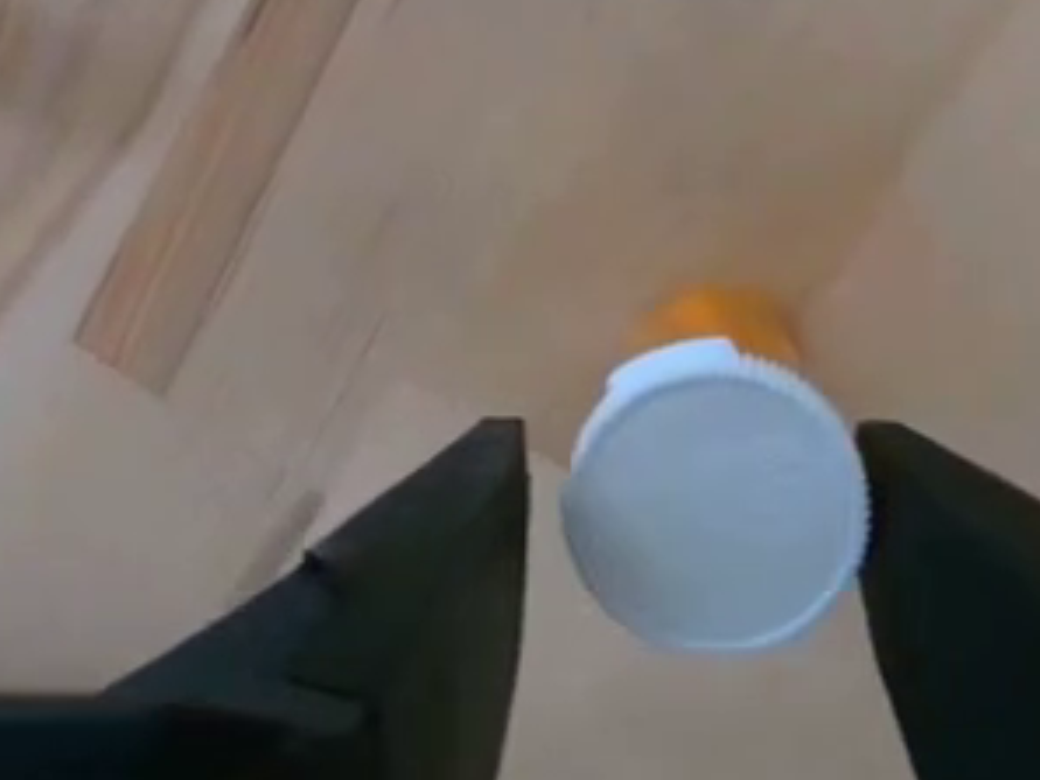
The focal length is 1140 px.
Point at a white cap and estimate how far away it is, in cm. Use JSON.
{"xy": [712, 501], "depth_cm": 8.6}
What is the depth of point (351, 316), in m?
0.16
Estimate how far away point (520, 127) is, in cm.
15.5
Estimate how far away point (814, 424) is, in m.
0.09
